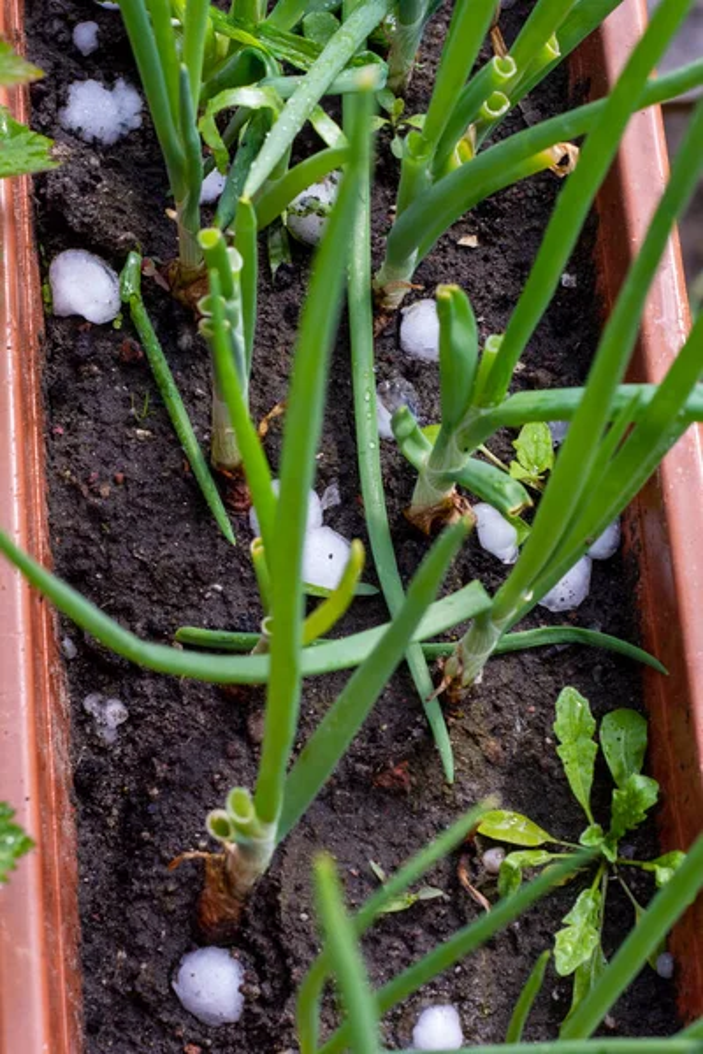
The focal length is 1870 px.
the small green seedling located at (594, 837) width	60 millimetres
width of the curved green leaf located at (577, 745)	11 millimetres
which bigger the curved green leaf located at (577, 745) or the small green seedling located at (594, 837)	the small green seedling
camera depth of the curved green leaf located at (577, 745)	559 millimetres
